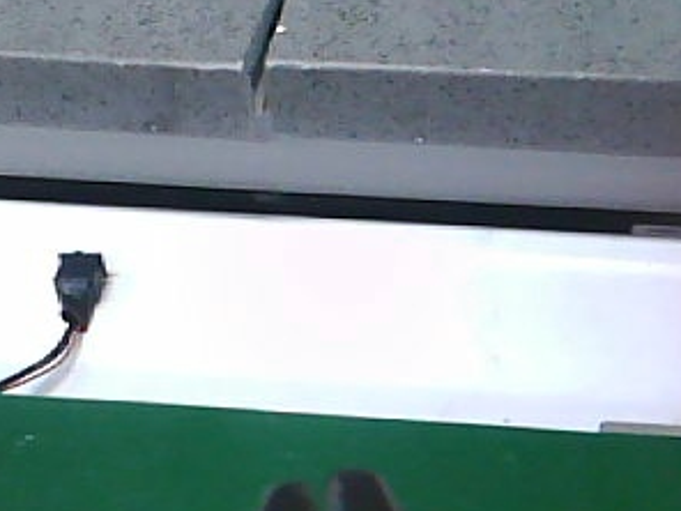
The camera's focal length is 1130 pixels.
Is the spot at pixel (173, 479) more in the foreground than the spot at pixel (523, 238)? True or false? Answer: true
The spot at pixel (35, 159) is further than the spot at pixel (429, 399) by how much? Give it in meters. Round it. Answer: 0.09 m
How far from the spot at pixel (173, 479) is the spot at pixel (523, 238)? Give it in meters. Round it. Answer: 0.24 m
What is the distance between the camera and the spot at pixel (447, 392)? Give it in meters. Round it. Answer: 0.48 m
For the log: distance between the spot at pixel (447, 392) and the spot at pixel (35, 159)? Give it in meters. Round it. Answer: 0.24 m
